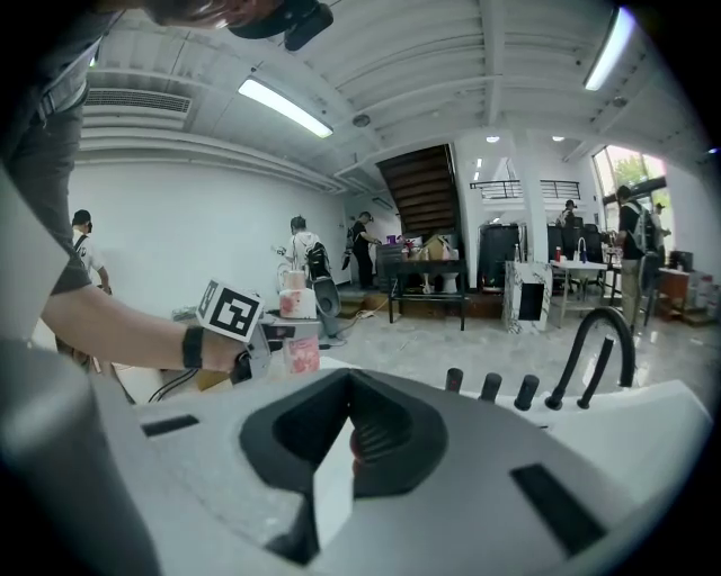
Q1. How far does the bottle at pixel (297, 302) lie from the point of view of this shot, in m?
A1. 0.28

